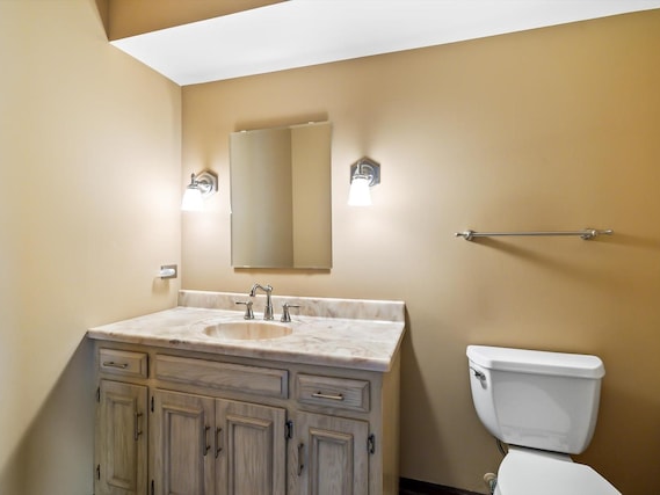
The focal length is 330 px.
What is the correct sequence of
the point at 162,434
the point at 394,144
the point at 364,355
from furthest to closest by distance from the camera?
the point at 394,144 → the point at 162,434 → the point at 364,355

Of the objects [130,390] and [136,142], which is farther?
[136,142]

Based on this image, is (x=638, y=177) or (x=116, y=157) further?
(x=116, y=157)

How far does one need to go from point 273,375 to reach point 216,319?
0.64m

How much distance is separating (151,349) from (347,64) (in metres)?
1.69

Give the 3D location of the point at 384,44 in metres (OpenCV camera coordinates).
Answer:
(0.27, -1.01, 1.66)

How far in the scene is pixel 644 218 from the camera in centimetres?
137

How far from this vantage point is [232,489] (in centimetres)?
134

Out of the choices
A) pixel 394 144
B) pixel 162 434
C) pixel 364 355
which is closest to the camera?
pixel 364 355

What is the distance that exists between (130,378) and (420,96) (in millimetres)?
1903

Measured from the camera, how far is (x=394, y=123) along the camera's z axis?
5.60 feet

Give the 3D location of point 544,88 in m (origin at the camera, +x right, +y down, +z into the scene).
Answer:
(0.97, -0.72, 1.50)

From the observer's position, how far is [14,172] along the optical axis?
1.31 m

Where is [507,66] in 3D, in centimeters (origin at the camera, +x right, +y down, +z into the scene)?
(83, -84, 154)

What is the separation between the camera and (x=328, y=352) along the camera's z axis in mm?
1218

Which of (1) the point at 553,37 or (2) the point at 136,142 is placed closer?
(1) the point at 553,37

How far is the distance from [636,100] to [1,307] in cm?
266

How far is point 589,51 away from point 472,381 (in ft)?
5.03

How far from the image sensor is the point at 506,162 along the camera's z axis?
5.08 feet

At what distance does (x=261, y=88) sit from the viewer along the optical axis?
195 cm

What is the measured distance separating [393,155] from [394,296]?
0.72 m

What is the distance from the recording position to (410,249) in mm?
1678

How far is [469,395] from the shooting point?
1.58 m
